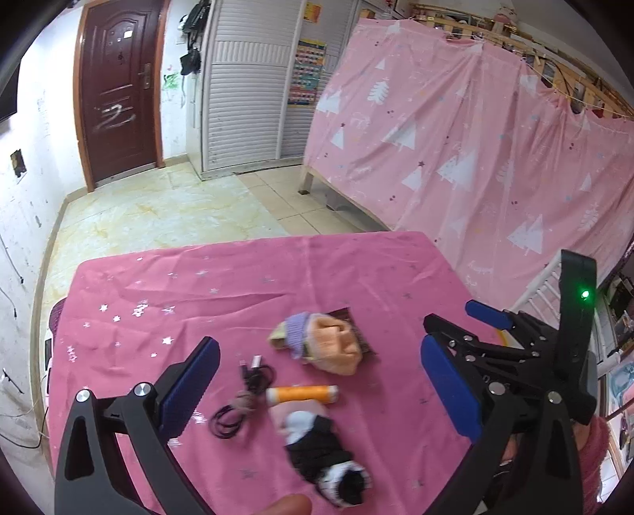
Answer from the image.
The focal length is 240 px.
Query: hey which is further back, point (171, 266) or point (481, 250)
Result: point (481, 250)
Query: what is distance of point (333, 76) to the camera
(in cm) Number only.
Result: 130.7
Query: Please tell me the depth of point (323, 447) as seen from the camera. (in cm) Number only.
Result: 13.2
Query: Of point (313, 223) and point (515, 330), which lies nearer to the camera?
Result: point (515, 330)
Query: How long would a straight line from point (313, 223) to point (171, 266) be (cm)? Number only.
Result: 145.3
